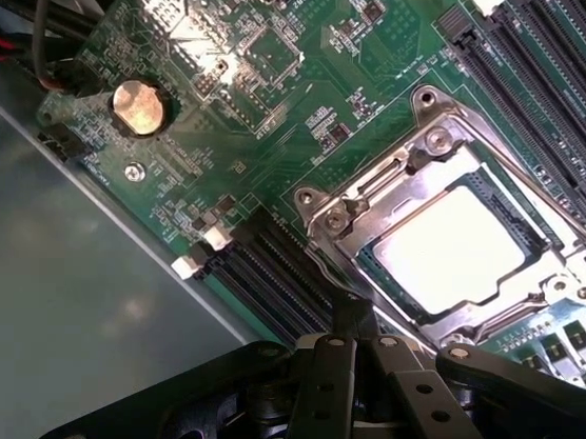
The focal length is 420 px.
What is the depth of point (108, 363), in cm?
19.2
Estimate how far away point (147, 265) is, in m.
0.170
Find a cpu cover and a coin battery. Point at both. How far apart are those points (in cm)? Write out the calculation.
Cpu cover: pixel (408, 160), depth ≈ 14.1 cm
Coin battery: pixel (141, 107), depth ≈ 14.9 cm
Offset in the image plane ≈ 9.6 cm
Depth offset = 14.9 - 14.1 = 0.8 cm
Total distance = √(offset in the image plane² + depth offset²) = √(9.6² + 0.8²) = 9.6 cm
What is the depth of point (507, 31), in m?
0.120
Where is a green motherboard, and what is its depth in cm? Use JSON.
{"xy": [295, 74], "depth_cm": 14.1}
